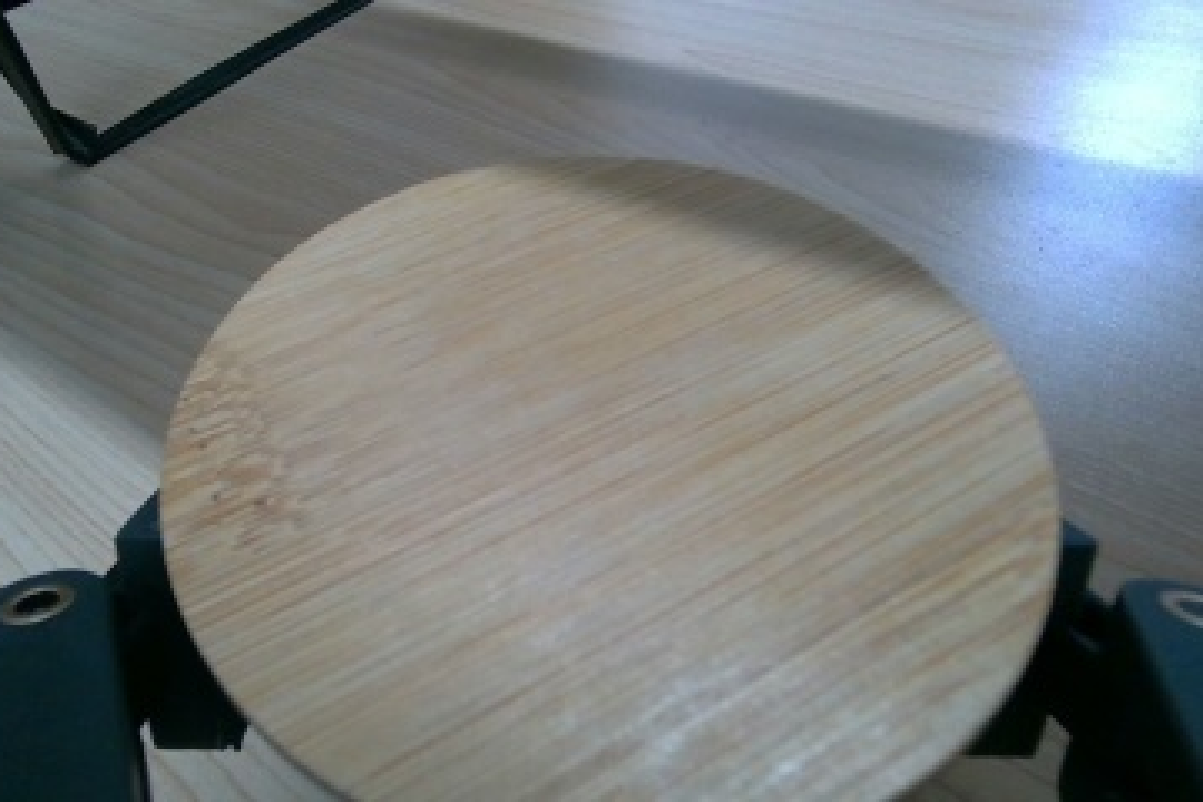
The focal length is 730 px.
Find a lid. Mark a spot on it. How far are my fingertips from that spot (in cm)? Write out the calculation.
Where the fingertips would meet: pixel (553, 442), depth ≈ 11.2 cm
Lid: pixel (609, 452), depth ≈ 5.0 cm
Forward = object depth - fingertip depth = 5.0 - 11.2 = -6.2 cm
Right of the fingertips ≈ -0.1 cm
Down from the fingertips ≈ -0.3 cm
Straight-line distance = √(forward² + right² + down²) = √((-6.2)² + (-0.1)² + (-0.3)²) = 6.2 cm
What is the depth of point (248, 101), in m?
0.276
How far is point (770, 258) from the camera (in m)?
0.061
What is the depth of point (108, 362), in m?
0.189
